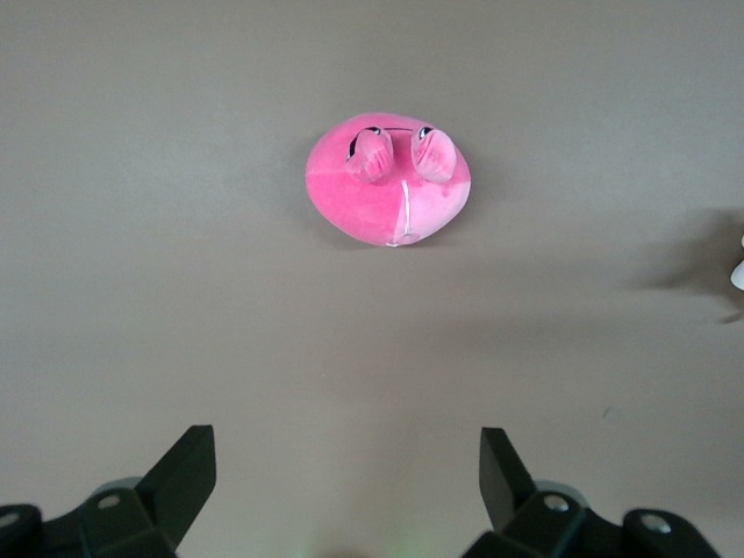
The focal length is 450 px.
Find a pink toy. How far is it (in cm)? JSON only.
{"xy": [386, 174], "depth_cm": 45.5}
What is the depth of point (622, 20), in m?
0.568
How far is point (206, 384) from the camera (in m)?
0.651
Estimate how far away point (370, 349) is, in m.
0.641
